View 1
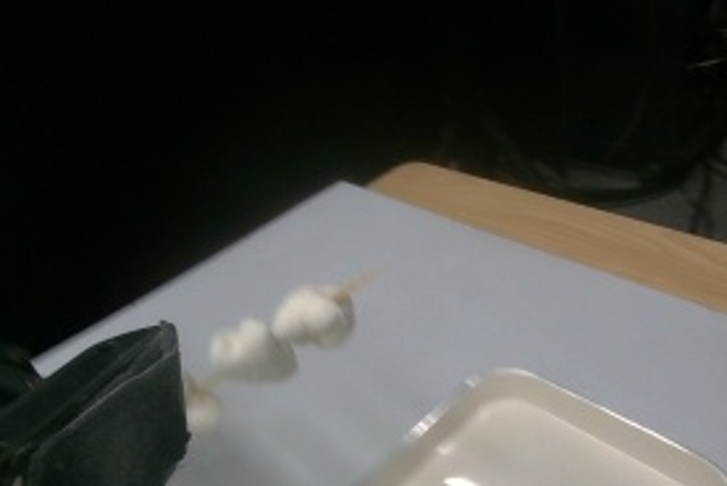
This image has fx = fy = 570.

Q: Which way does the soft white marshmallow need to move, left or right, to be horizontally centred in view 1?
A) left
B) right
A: B
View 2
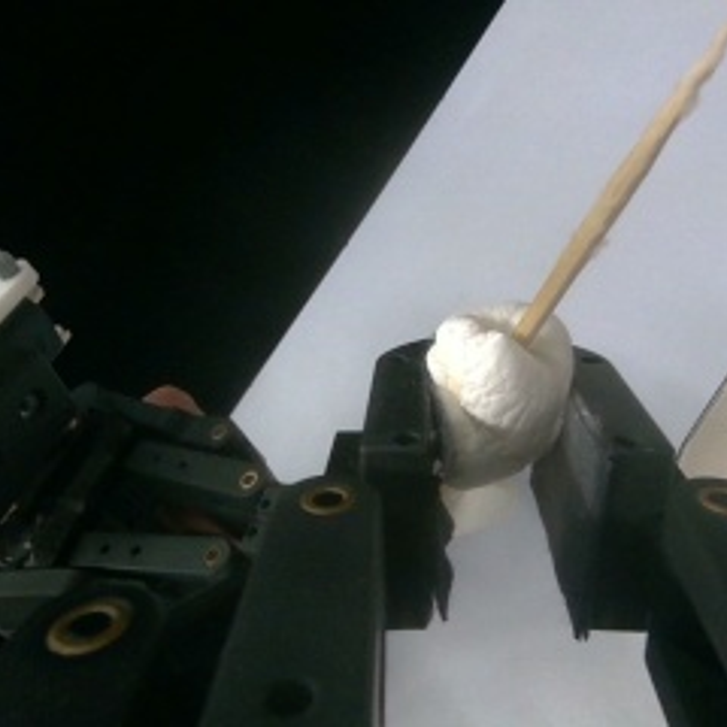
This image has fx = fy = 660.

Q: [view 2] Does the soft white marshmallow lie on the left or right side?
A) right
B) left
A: A
